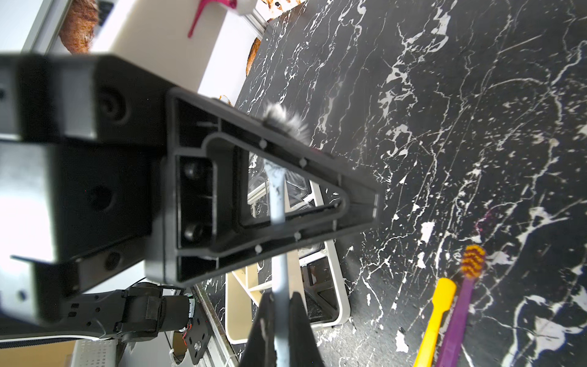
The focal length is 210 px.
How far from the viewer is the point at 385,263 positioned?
0.223 metres

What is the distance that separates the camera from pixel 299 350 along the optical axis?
6.2 cm

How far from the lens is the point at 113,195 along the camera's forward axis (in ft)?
0.205

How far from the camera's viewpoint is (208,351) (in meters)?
0.387

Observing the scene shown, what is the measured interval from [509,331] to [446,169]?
0.129m

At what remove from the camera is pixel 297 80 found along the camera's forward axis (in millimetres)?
442

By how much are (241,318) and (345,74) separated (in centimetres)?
36.3

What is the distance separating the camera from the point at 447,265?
0.617 ft

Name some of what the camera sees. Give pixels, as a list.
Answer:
- toothbrush [277,197]

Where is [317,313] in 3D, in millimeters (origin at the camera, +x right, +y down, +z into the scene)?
(13, 45, 78)

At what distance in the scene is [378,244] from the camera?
234 millimetres

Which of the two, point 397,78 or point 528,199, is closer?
point 528,199

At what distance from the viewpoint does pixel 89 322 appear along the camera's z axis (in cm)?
32.6

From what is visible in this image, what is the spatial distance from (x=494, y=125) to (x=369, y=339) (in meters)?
0.230

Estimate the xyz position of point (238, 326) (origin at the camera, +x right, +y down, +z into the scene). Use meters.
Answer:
(-0.046, 0.133, 0.208)

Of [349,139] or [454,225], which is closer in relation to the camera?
[454,225]

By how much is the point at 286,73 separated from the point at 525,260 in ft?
1.551

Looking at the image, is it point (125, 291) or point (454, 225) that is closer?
point (454, 225)
